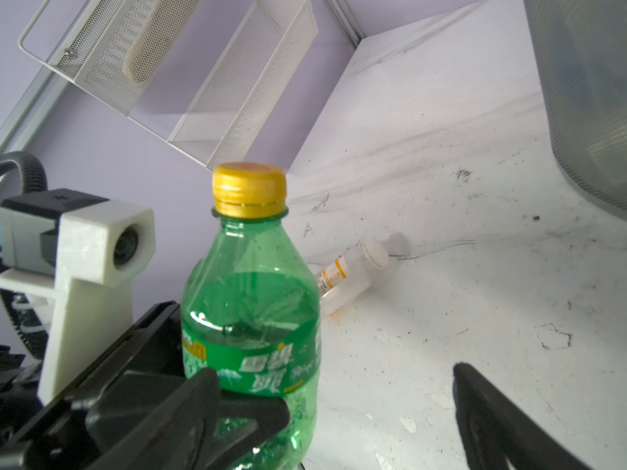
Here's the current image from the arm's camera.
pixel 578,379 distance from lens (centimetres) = 19.7
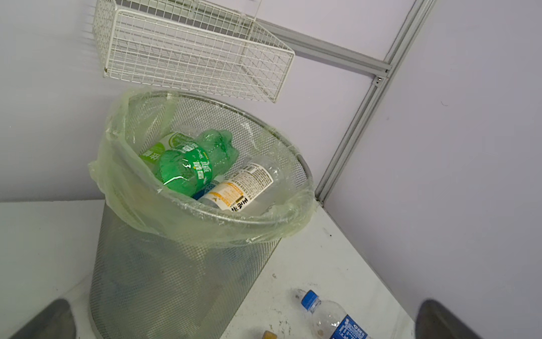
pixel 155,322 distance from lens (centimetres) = 42.8
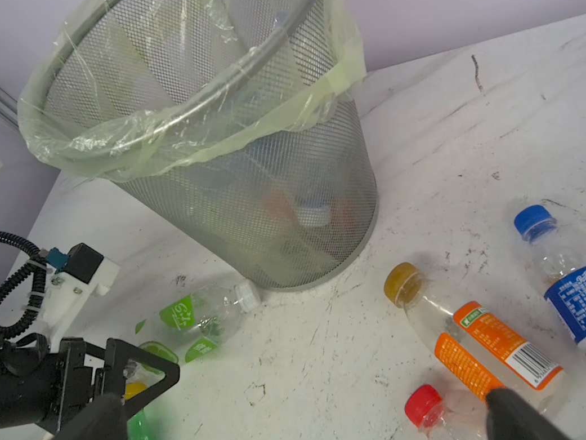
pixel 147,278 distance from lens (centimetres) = 56.7
